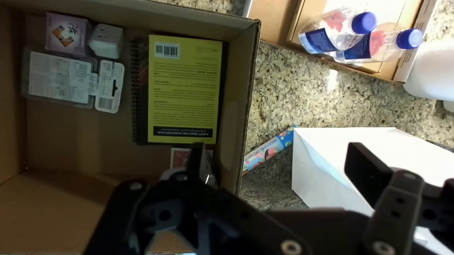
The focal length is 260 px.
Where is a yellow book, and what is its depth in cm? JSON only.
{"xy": [185, 58], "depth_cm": 50.0}
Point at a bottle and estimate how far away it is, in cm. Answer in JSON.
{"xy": [331, 34], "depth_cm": 42.6}
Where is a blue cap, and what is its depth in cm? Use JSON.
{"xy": [364, 20], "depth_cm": 37.3}
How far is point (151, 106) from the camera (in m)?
0.513
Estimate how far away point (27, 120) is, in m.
0.515
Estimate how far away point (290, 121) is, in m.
0.617
